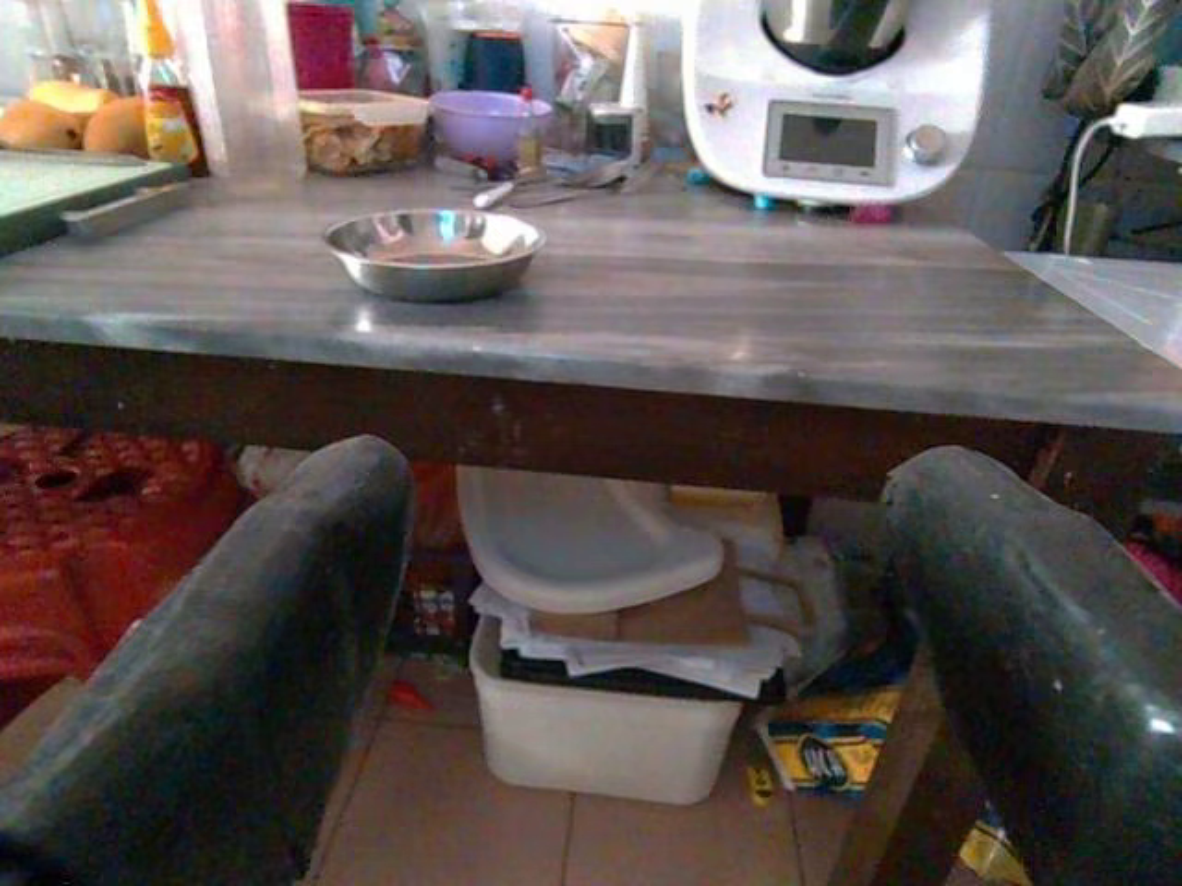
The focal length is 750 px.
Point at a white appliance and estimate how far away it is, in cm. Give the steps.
Position in the image: (841, 95)
Edge pixels: (682, 103), (981, 103)
Apparent size = 981 - 682 = 299 px
Actual size ≈ 28.5 cm
Depth = focal length · actual size / apparent size = 750 · 28.5 / 299 = 71.5 cm
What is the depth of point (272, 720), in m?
0.062
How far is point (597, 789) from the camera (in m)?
0.921
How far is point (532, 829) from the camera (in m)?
0.888
